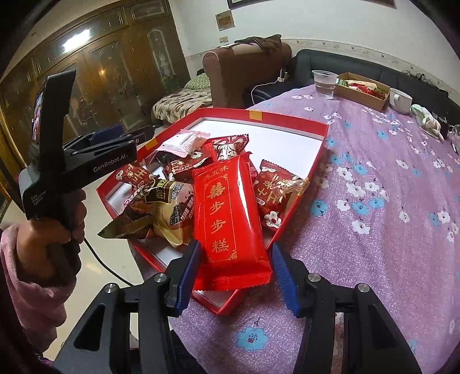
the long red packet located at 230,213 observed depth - 4.8 in
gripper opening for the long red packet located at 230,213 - 1.9 in
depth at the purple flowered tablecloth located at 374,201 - 6.3 in
